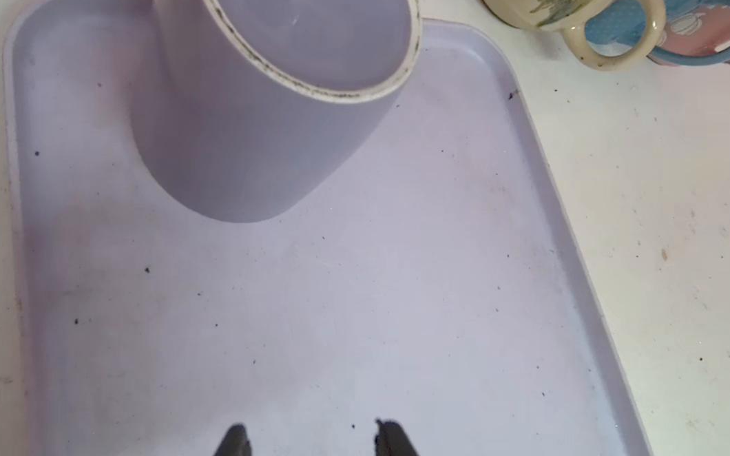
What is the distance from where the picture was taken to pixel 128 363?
0.155m

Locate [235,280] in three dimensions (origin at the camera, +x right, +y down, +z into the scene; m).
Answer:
(-0.052, 0.019, 0.182)

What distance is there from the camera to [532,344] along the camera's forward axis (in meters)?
0.258

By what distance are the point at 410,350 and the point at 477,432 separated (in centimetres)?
4.7

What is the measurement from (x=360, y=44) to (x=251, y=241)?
9.1cm

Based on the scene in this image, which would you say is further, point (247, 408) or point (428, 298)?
point (428, 298)

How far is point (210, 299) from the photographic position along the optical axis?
6.88 inches

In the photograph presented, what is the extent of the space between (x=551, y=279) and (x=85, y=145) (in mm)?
246

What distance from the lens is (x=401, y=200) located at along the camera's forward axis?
237mm

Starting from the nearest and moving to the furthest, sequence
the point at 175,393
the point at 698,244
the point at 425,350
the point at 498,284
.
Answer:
the point at 175,393
the point at 425,350
the point at 498,284
the point at 698,244

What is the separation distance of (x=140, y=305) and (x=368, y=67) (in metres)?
0.111

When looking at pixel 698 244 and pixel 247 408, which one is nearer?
pixel 247 408

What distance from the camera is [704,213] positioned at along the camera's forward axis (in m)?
0.396

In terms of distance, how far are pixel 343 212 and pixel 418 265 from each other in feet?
0.148

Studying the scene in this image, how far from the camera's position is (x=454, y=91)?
10.99 inches

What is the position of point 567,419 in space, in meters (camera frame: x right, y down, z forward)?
(0.101, 0.090, 0.257)

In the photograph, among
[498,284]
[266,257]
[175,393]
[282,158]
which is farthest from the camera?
[498,284]

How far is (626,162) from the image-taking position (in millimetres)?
361

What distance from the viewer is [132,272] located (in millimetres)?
162

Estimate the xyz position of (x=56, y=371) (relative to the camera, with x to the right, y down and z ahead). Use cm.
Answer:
(-10.1, 4.3, 14.3)

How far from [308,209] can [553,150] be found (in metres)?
0.190

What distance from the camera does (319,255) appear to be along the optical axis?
0.671 feet

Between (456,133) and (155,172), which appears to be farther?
(456,133)
